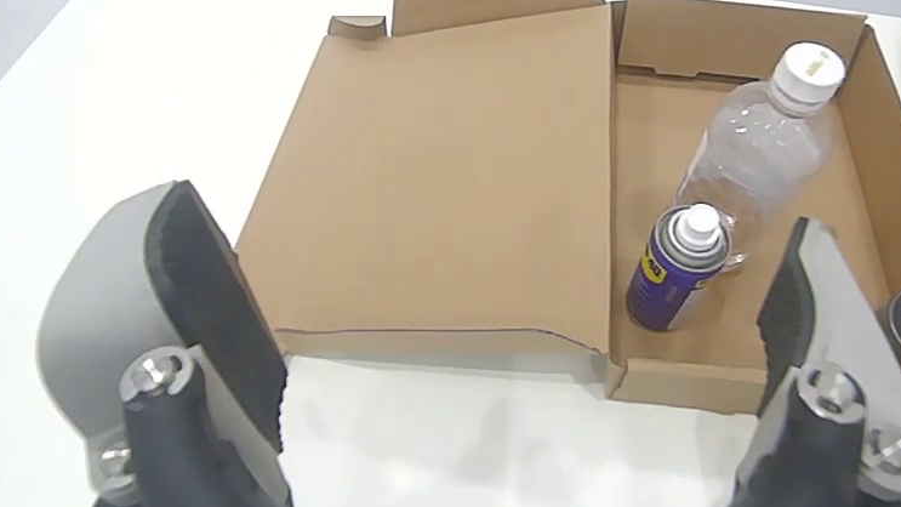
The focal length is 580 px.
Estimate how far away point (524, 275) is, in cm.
36.2
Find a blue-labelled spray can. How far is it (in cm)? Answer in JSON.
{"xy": [686, 251], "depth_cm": 31.9}
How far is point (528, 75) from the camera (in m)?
0.467
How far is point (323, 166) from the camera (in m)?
0.461
